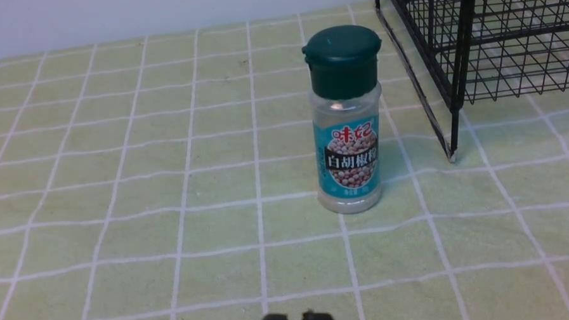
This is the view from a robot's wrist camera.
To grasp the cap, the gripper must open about 3.4 cm.
